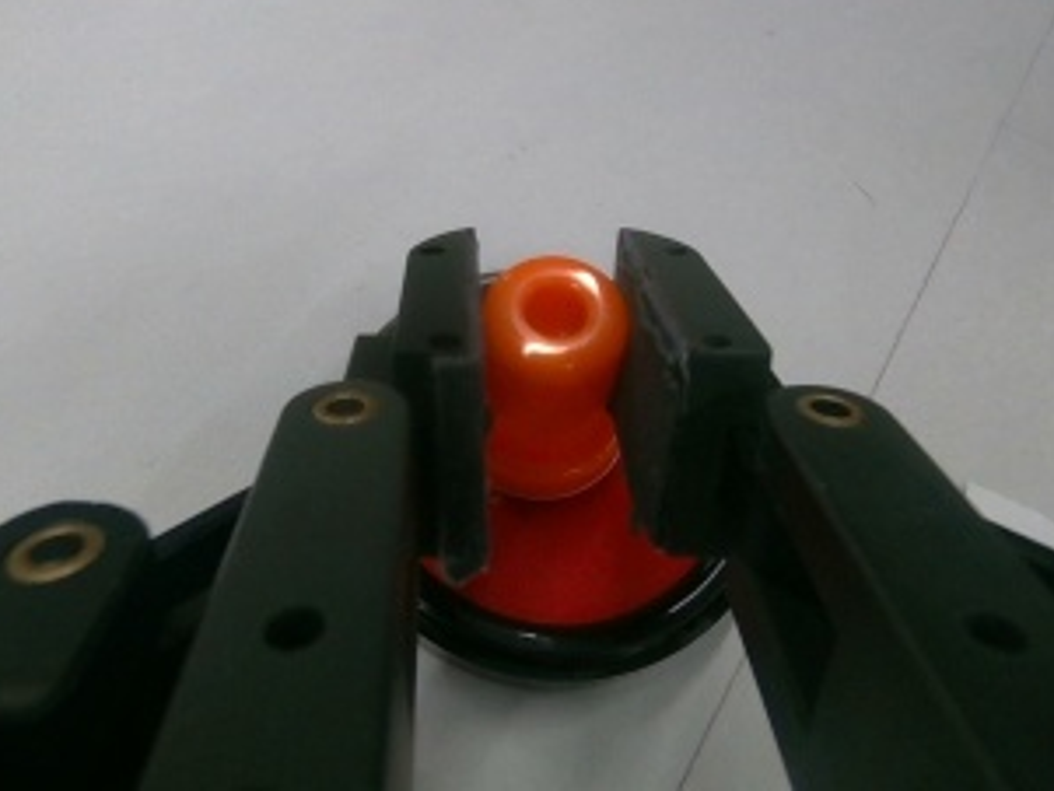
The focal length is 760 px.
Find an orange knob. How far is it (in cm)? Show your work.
Position in the image: (551, 302)
Edges: (556, 257), (556, 495)
Size in the image = 495 - 257 = 238 px
Real size ≈ 3.2 cm
Depth = focal length · real size / size in the image = 760 · 3.2 / 238 = 10.2 cm
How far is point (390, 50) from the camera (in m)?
0.181
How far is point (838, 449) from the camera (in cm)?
6.7
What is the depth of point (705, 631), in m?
0.115
